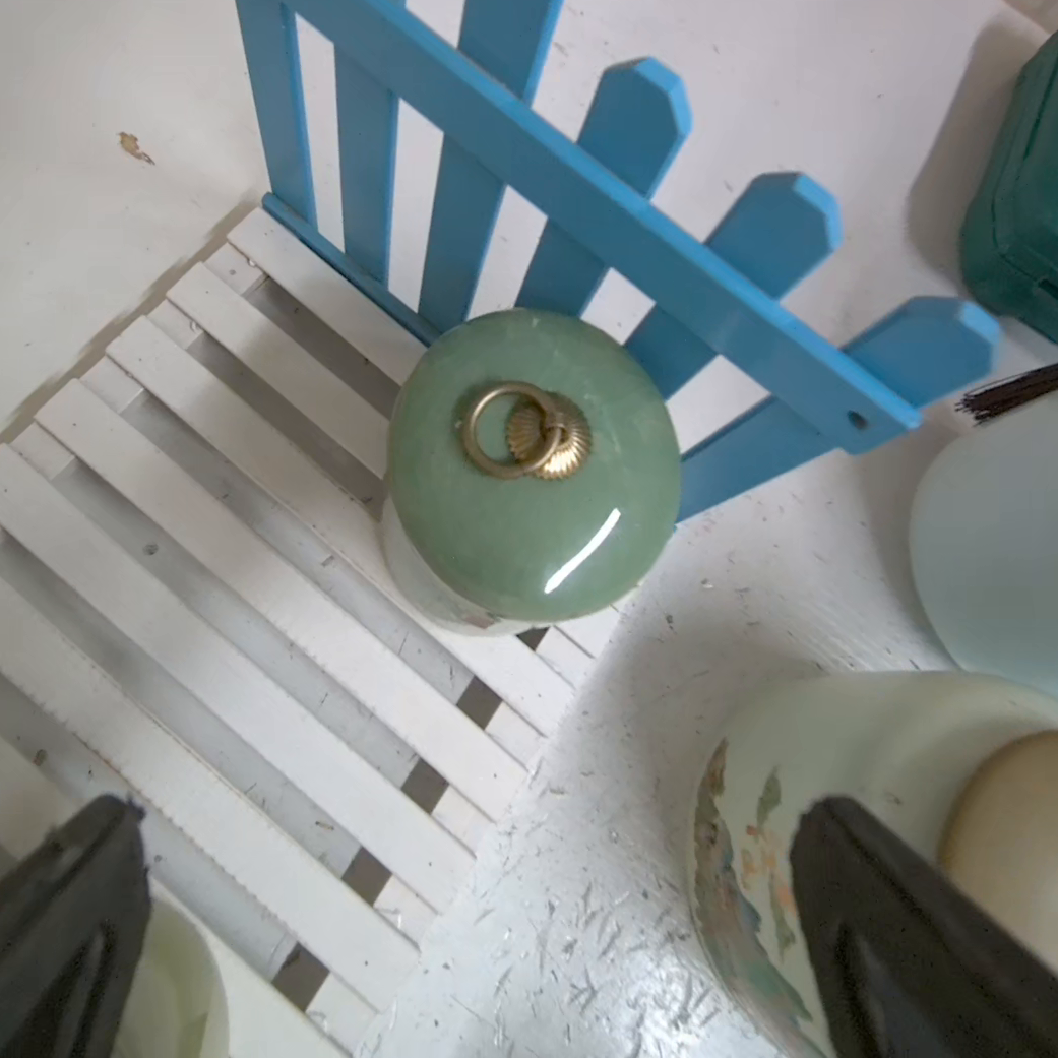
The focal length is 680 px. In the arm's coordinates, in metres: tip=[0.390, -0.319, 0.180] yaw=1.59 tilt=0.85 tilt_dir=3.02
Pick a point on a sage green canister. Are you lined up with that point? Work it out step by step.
Sage green canister: pixel (536, 462)
Spot straight below the gripper: (404, 767)
Error right in the image ≈ 0.021 m
Error up in the image ≈ 0.068 m
Image right, in the arm's axes = (cos(yaw), sin(yaw)) = (cos(1.59), sin(1.59)) = (-0.019, 1.000)
Image up, in the arm's axes = (-sin(yaw), cos(yaw)) = (-1.000, -0.019)
Move = error right * image right + error up * image up = 0.021 * (-0.019, 1.000) + 0.068 * (-1.000, -0.019) = (-0.068, 0.020) m
Target = tip + move = (0.390, -0.319) + (-0.068, 0.020) = (0.322, -0.299) m
Distance to move = sqrt((-0.068)^2 + 0.020^2) = 0.071 m
Lined up (within 0.02 m)? 0.071 >= 0.02, so no
